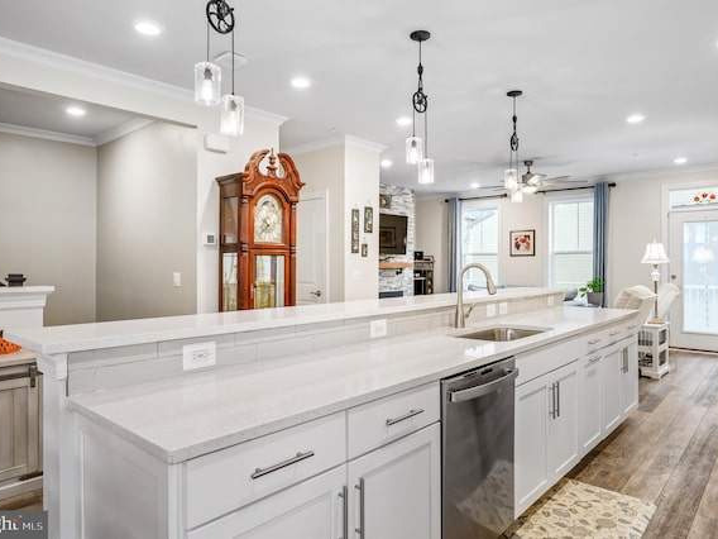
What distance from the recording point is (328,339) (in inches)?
84.9

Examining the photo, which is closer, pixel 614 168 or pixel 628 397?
pixel 628 397

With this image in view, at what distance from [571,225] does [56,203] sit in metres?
7.51

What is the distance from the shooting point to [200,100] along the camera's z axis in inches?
73.8

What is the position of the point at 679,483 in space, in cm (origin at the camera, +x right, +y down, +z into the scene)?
(185, 124, 278)

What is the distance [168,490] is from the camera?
1.04 meters

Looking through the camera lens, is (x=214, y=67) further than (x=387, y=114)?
No

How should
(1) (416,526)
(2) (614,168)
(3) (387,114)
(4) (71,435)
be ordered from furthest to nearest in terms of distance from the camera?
(2) (614,168) → (3) (387,114) → (1) (416,526) → (4) (71,435)

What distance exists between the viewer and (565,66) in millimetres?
3411

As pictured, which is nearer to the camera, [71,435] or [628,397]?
[71,435]

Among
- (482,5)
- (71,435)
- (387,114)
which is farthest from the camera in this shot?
(387,114)

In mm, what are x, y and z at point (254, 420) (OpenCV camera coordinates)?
(-259, 376, 1213)

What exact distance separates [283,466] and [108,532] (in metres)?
0.51

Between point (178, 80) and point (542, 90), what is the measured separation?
9.32 feet

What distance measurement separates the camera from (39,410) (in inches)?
105

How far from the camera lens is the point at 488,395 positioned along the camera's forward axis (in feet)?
6.43

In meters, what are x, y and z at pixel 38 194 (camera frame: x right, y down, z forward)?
(-3.50, -0.82, 5.36)

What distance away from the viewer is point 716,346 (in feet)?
22.1

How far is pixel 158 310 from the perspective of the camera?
4.49m

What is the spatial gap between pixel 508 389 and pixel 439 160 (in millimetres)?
4877

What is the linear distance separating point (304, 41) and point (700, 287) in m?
6.66

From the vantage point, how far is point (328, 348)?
215 centimetres

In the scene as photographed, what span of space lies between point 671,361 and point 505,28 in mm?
5266
